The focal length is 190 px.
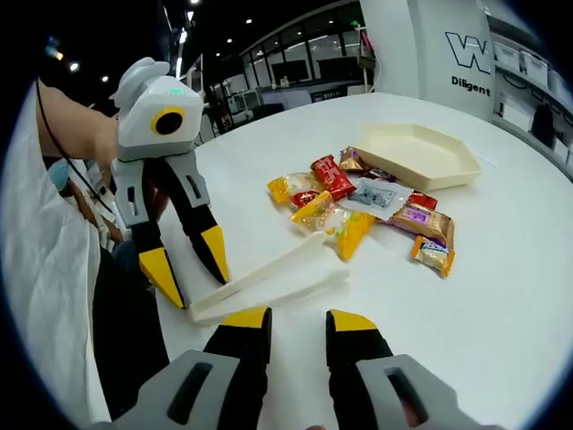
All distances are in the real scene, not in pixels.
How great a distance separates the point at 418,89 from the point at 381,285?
2.694 metres

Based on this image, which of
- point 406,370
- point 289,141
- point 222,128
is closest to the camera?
point 406,370

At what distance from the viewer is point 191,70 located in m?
0.688

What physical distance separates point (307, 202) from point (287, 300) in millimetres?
107

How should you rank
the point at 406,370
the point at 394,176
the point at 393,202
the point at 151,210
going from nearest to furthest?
1. the point at 406,370
2. the point at 151,210
3. the point at 393,202
4. the point at 394,176

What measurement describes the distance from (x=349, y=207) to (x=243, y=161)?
0.266 metres

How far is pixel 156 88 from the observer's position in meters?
0.094

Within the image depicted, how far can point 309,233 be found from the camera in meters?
0.189

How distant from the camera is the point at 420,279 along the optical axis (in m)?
0.125

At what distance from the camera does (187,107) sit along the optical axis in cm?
11.6

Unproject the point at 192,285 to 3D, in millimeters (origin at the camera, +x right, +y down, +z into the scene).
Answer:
(-100, 73, 176)

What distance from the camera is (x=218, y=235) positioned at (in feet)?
0.527

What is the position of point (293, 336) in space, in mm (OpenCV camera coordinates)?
(4, 89, 122)

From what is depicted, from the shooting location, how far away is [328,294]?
14.1cm

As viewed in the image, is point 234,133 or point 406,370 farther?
point 234,133

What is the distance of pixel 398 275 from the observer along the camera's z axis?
13.5 cm

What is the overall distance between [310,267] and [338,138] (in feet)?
1.007

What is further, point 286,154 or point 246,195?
point 286,154

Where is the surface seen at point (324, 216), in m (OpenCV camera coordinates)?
(0.035, 0.001, 0.175)

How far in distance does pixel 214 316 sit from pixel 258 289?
4.7 centimetres

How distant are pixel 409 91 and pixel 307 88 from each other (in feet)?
4.360

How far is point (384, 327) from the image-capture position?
108 millimetres

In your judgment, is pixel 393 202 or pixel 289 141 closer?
pixel 393 202
